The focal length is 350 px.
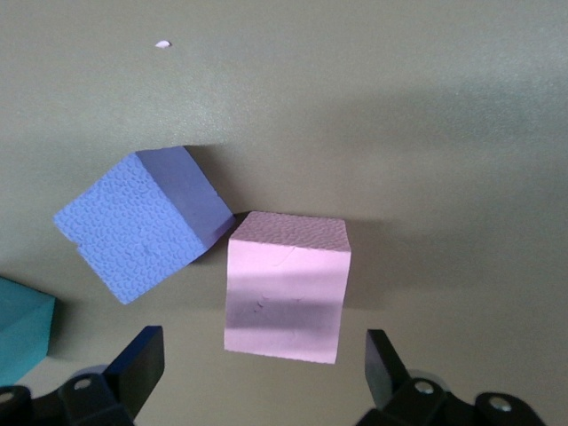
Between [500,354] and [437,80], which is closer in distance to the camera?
[437,80]

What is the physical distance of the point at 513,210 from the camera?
20.6cm

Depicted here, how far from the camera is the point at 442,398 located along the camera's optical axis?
100 mm

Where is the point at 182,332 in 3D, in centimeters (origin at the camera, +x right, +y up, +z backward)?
(-7.8, -8.6, -25.6)

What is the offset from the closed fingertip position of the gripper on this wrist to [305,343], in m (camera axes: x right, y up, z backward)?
(0.020, -0.004, -0.014)

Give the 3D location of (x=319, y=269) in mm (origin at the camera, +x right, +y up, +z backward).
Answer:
(16, -25, -167)

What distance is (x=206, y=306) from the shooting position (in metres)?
0.247

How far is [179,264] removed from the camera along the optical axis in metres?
0.172

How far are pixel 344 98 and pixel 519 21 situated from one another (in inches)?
3.81

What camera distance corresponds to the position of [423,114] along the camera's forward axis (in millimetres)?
197

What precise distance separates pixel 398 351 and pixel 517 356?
7.9cm

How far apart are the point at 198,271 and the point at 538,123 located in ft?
0.746

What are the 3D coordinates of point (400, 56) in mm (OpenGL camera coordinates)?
(63, 89, -190)

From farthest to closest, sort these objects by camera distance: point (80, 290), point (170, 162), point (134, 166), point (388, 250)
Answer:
point (80, 290), point (388, 250), point (170, 162), point (134, 166)

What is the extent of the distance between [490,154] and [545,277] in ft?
0.289

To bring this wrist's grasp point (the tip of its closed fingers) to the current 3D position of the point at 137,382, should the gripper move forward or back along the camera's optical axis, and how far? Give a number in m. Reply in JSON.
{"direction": "back", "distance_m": 0.040}

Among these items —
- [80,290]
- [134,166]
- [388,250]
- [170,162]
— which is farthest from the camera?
[80,290]

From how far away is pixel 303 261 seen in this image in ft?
0.547

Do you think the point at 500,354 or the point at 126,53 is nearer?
the point at 126,53

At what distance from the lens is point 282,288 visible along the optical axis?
0.171 meters

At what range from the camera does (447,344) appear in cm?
23.5

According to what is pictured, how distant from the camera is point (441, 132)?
19.8cm

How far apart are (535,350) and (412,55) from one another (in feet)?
0.682

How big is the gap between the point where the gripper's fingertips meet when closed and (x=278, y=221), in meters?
0.072

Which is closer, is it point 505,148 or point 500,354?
point 505,148

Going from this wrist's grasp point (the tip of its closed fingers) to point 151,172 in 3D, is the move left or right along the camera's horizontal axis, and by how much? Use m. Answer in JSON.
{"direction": "left", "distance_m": 0.054}

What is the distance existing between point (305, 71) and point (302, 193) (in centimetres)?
7.1
